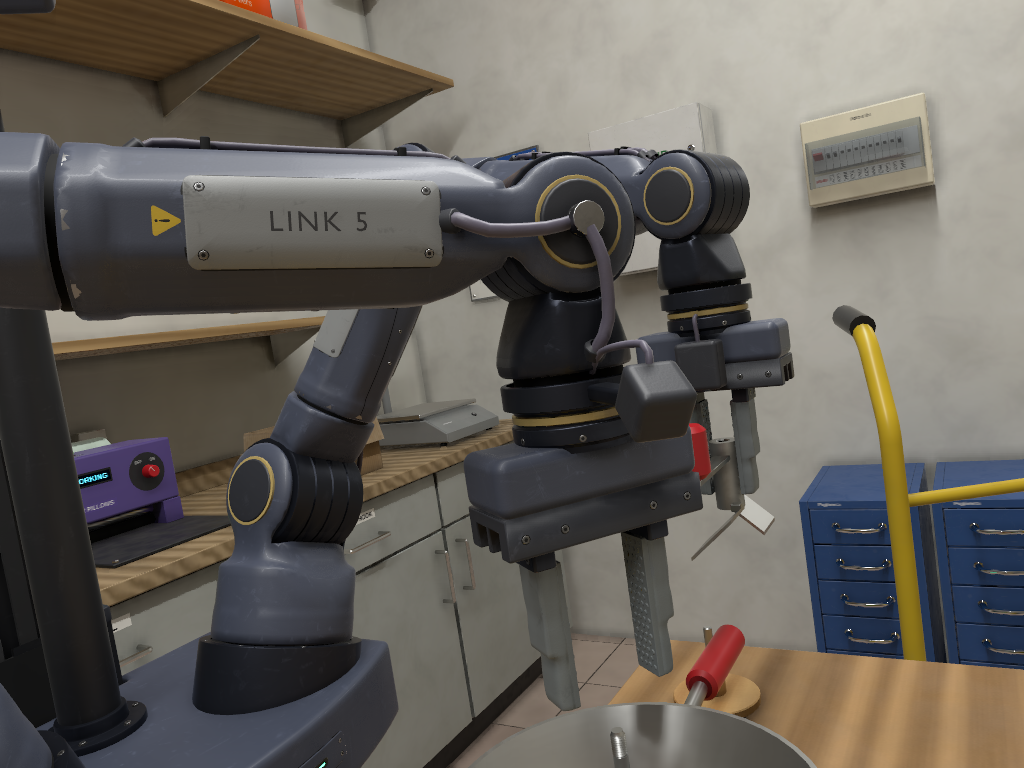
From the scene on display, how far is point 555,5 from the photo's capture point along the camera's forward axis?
262.4 centimetres

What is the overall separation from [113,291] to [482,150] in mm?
2671

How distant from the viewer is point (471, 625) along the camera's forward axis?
2242mm

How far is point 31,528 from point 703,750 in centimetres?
57.4

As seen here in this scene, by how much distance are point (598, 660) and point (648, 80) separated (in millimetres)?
1951

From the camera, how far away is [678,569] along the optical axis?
2695mm

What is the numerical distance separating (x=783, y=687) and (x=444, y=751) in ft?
5.474

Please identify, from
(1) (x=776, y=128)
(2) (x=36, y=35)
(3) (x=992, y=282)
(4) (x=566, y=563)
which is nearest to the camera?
(2) (x=36, y=35)

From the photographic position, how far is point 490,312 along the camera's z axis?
2928 millimetres

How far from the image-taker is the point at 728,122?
239.7cm

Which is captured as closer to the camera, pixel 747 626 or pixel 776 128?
pixel 776 128

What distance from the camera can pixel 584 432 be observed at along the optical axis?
362mm

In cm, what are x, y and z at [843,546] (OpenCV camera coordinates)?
(86.0, 42.1, 201.2)

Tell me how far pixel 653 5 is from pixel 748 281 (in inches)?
36.48

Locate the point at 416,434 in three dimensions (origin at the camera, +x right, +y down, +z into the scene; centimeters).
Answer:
(-29.4, 15.5, 238.6)

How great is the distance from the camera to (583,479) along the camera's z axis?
1.211 feet

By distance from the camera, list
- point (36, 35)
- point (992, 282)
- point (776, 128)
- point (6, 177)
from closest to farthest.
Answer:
point (6, 177) → point (36, 35) → point (992, 282) → point (776, 128)

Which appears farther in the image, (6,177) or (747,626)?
(747,626)

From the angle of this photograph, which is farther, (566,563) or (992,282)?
(566,563)

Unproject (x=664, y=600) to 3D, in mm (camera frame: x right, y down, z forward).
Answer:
(80, 113, 405)

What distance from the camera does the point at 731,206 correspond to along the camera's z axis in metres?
0.582

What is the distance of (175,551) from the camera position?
4.930 feet

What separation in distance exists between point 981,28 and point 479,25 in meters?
1.578
